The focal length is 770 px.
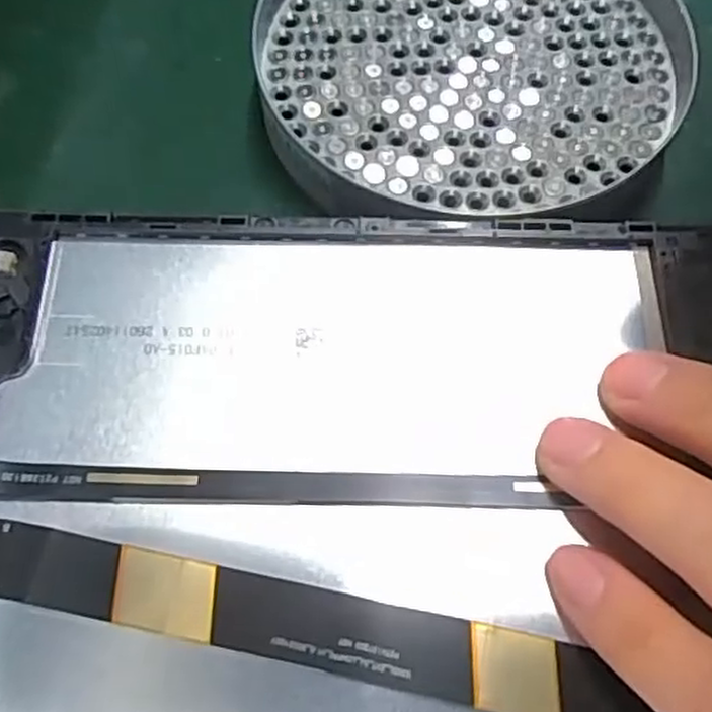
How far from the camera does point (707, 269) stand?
6.51 inches

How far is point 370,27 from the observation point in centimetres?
21.8

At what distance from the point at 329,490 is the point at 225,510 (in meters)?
0.02

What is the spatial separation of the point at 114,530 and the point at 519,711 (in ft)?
0.26

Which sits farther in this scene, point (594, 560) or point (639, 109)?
point (639, 109)

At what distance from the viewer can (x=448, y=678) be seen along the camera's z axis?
13.2 centimetres

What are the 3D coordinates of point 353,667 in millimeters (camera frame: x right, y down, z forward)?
(0, 54, 131)

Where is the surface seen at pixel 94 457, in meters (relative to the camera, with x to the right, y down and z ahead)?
(-0.050, 0.020, 0.147)

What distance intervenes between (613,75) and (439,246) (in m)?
0.08

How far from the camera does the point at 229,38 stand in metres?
0.23

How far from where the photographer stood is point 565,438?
146mm

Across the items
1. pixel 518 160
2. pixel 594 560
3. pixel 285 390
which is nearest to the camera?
pixel 594 560

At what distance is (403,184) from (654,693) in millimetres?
127

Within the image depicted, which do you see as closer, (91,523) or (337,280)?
(91,523)

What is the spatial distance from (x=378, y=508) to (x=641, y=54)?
0.15 metres

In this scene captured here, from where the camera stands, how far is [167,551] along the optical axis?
13.9 cm

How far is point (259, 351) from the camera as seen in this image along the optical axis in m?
0.16

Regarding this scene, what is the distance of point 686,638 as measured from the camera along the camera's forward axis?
0.396 feet

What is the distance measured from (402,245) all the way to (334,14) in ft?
0.29

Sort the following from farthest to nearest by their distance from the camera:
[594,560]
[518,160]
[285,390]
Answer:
[518,160]
[285,390]
[594,560]

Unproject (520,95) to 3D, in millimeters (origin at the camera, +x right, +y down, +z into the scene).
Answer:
(44, -69, 208)

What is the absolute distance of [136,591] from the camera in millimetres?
137

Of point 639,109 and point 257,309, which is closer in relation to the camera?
point 257,309
